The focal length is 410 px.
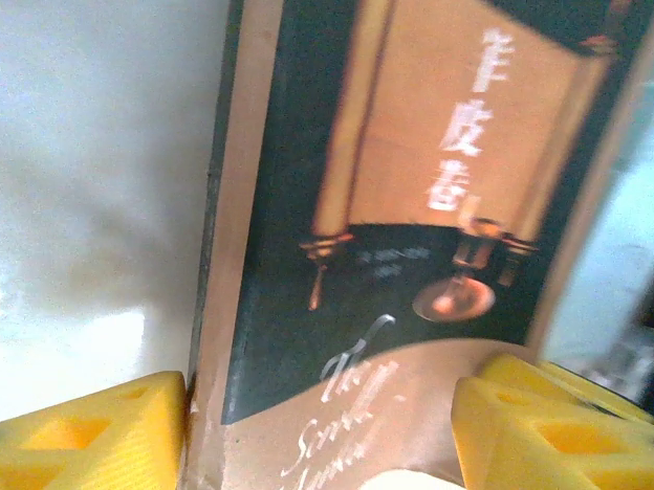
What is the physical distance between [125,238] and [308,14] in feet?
0.219

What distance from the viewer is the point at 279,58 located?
7.4 centimetres

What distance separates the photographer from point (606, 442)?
67 mm

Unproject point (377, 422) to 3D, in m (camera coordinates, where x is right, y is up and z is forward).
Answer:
(0.017, -0.059, 0.138)

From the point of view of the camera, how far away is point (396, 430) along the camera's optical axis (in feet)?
0.486

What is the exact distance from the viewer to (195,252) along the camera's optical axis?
0.110 meters

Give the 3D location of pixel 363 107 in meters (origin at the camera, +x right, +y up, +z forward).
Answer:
(0.008, 0.030, 0.089)

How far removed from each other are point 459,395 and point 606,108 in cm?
11.5

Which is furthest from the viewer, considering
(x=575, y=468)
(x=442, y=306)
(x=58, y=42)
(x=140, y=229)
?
(x=442, y=306)

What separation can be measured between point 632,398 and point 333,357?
0.829 feet

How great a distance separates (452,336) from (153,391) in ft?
0.337

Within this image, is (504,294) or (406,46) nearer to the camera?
(406,46)

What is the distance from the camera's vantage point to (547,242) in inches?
6.31

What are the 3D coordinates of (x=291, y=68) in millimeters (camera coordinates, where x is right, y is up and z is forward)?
(-6, 33, 76)

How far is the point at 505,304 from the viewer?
0.519 ft

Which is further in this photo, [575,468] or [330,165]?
[330,165]

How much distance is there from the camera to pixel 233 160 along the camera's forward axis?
78mm

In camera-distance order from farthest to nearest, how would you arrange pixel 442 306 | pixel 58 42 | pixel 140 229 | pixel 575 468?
pixel 442 306, pixel 140 229, pixel 58 42, pixel 575 468

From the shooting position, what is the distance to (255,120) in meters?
0.077

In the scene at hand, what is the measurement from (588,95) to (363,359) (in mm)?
111

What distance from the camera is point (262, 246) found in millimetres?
85

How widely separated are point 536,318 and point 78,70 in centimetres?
18.1

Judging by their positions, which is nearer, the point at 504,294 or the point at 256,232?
the point at 256,232
